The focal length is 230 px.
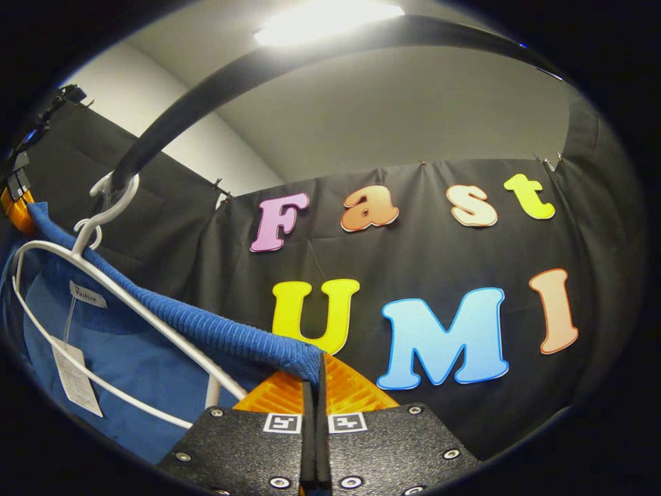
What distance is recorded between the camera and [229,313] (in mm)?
798

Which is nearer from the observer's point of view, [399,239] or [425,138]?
[399,239]

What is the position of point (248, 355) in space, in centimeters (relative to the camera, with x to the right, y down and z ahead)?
(-4.8, 7.4, 11.3)

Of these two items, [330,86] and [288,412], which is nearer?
[288,412]

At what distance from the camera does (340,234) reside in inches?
32.14

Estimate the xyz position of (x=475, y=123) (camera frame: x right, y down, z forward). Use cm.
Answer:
(148.8, -142.1, 151.5)

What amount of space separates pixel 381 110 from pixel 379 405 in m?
2.27

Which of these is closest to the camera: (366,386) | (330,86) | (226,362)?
(366,386)

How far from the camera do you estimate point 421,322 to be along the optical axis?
505 mm

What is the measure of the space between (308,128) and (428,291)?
84.07 inches

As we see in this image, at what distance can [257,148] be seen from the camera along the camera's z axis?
7.470 feet

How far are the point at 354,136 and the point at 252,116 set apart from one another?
1092 millimetres

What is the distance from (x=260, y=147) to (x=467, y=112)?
91.56 inches

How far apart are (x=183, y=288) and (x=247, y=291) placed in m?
0.38

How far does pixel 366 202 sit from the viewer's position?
866mm

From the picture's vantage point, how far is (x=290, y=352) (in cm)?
11.7

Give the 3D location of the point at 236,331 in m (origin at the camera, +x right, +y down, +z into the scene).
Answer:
(-0.058, 0.059, 0.120)

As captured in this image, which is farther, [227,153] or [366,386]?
[227,153]

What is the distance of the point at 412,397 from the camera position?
38.4 cm

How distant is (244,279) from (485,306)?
0.87 metres

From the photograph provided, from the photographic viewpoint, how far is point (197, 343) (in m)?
0.12

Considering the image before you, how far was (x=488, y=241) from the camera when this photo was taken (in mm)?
569

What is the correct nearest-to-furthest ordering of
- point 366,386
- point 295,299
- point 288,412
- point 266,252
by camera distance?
point 288,412 → point 366,386 → point 295,299 → point 266,252
